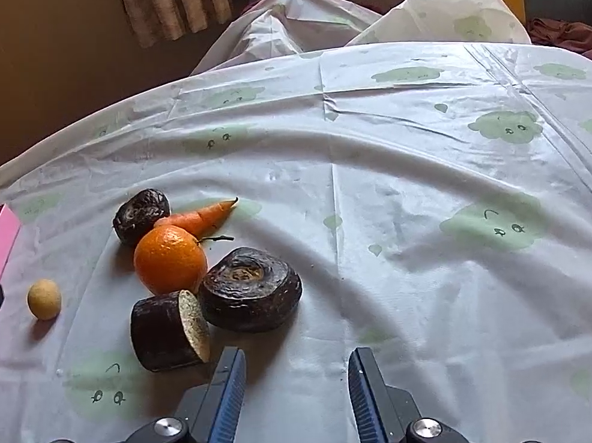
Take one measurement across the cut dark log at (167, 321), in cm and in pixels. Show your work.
True size ≈ 3.4 cm
Edge pixels: (162, 295), (178, 369)
Apparent size = √((178 - 162)² + (369 - 295)²) = 76 px
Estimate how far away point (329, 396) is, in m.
0.14
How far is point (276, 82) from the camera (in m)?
0.36
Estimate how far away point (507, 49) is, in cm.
33.6
